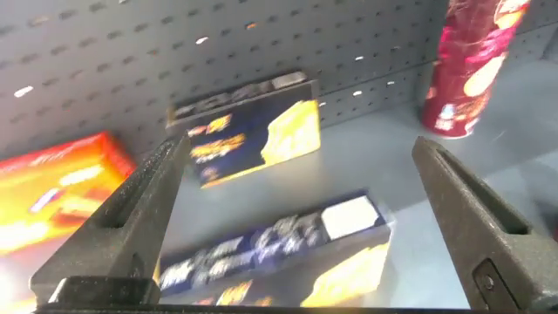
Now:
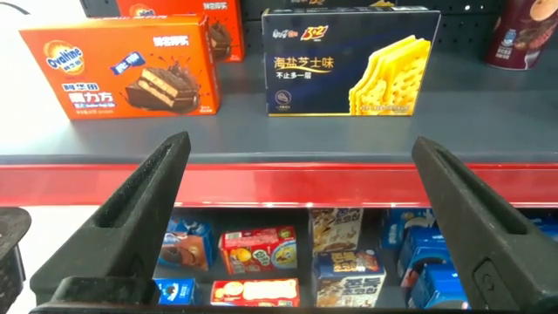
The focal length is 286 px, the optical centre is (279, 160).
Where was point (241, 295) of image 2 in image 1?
out of view
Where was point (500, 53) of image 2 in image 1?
[440, 125]
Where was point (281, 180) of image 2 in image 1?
out of view
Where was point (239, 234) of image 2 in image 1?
out of view
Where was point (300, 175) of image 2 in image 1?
out of view
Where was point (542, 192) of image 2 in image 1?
out of view
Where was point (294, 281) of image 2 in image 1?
out of view
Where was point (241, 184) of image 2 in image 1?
out of view
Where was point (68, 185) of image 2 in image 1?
out of view
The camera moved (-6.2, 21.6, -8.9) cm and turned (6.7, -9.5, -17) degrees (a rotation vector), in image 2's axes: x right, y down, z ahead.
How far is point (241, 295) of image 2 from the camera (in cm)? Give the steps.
In image 1: out of view, so can't triangulate
Depth ≈ 48.6 cm
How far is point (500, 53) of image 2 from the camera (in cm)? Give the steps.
In image 1: (440, 125)
Lens distortion: small
With the camera's turn undone = (440, 125) rotated by (-6.7, 9.5, 17) degrees = (508, 218)
Parallax in y = 218 - 53 = 165 px
Pixels from centre = 218 - 160 = 58 px
Depth = (focal length · move down - pixels from centre · move ahead) / parallax = (286 · 21.6 - 58 · (-8.9)) / 165 = (6177.6 - (-516.2)) / 165 = 6693.8 / 165 = 40.6 cm
